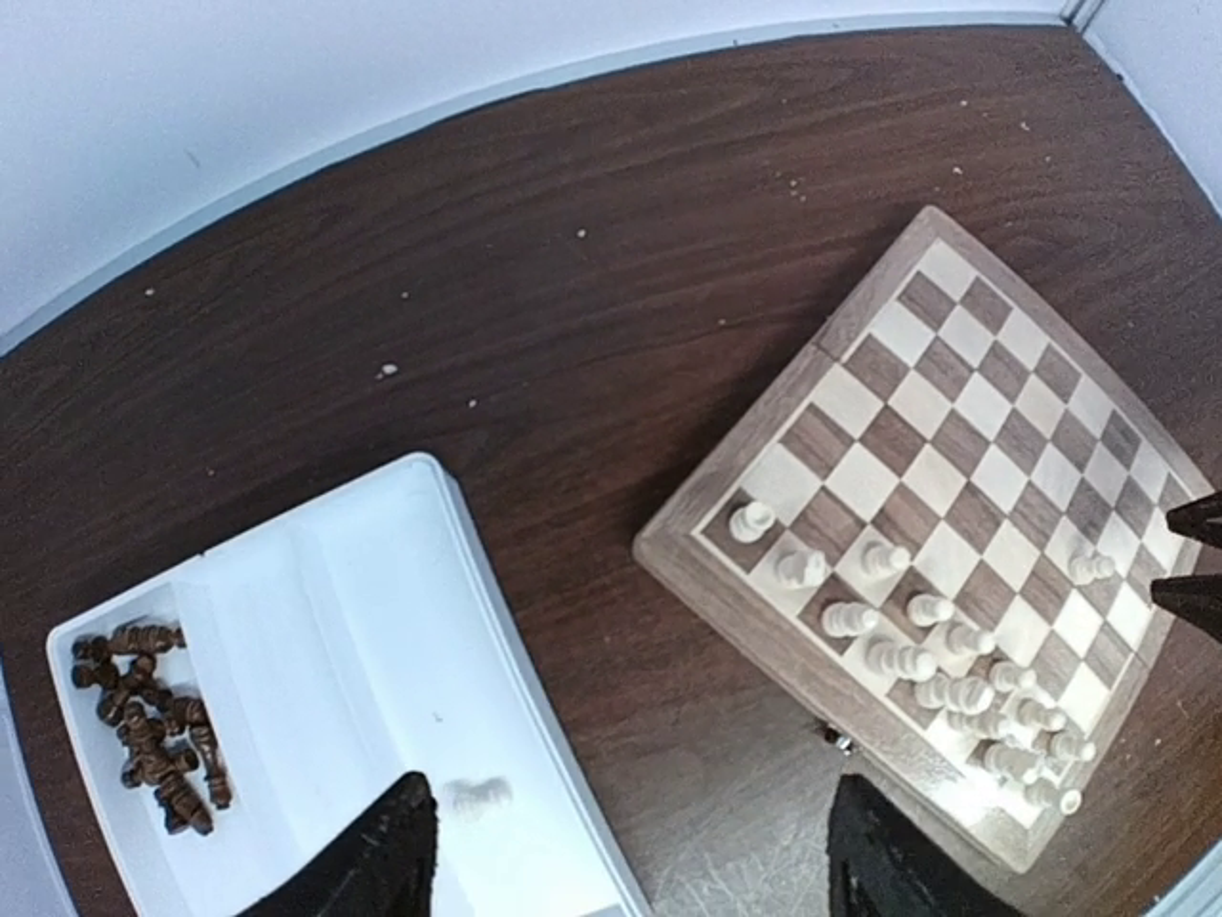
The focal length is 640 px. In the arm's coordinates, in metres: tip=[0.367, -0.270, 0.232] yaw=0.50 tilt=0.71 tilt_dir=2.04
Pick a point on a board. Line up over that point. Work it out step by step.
Board: at (948, 425)
Spot straight below the gripper: (622, 708)
Error right in the image ≈ 0.173 m
Error up in the image ≈ 0.143 m
Image right, in the arm's axes = (cos(yaw), sin(yaw)) = (cos(0.50), sin(0.50)) = (0.878, 0.479)
Image up, in the arm's axes = (-sin(yaw), cos(yaw)) = (-0.479, 0.878)
Move = error right * image right + error up * image up = 0.173 * (0.878, 0.479) + 0.143 * (-0.479, 0.878) = (0.083, 0.208) m
New position = tip + move = (0.367, -0.270) + (0.083, 0.208) = (0.450, -0.062) m
Length of the move = sqrt(0.083^2 + 0.208^2) = 0.224 m
Lined up before moving (within 0.02 m)? 0.224 >= 0.02, so no
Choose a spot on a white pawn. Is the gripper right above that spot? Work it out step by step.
White pawn: at (753, 520)
Spot straight below the gripper: (622, 708)
Error right in the image ≈ 0.054 m
Error up in the image ≈ 0.084 m
Image right, in the arm's axes = (cos(yaw), sin(yaw)) = (cos(0.50), sin(0.50)) = (0.878, 0.479)
Image up, in the arm's axes = (-sin(yaw), cos(yaw)) = (-0.479, 0.878)
Move = error right * image right + error up * image up = 0.054 * (0.878, 0.479) + 0.084 * (-0.479, 0.878) = (0.007, 0.100) m
New position = tip + move = (0.367, -0.270) + (0.007, 0.100) = (0.374, -0.170) m
Length of the move = sqrt(0.007^2 + 0.100^2) = 0.100 m
Lined up (within 0.02 m)? 0.100 >= 0.02, so no
